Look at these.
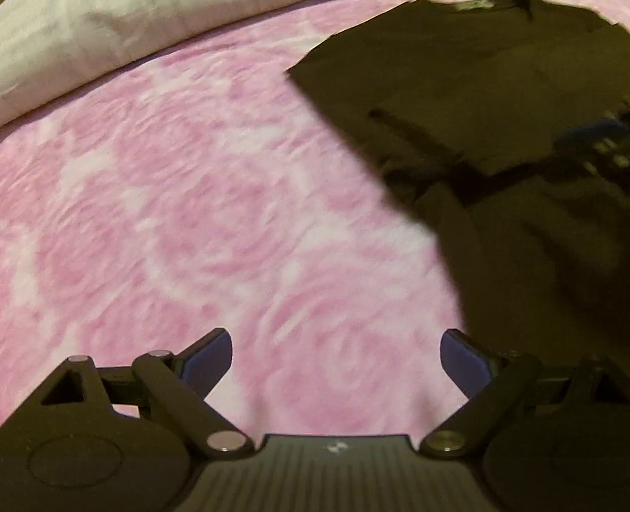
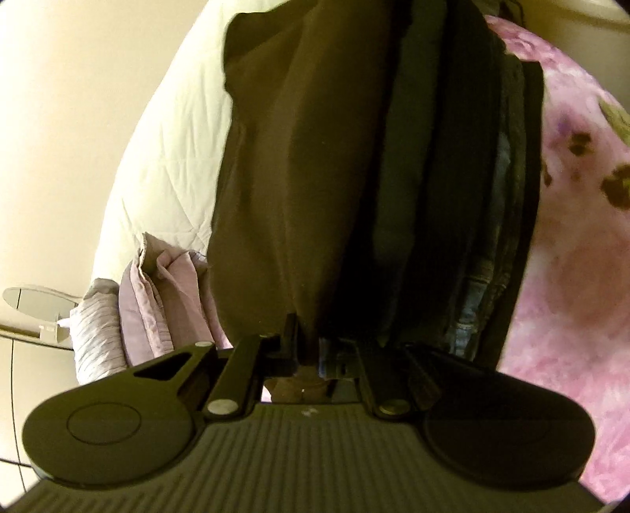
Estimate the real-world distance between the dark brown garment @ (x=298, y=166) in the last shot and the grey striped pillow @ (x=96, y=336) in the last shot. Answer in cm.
About 61.4 cm, straight-line.

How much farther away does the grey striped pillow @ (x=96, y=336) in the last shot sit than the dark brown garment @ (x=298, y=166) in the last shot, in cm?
I'd say 35.2 cm.

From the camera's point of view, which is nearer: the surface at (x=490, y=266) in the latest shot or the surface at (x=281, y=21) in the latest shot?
That's the surface at (x=490, y=266) in the latest shot.

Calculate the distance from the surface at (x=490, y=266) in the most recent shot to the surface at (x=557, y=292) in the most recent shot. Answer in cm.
Estimated: 10.8 cm.

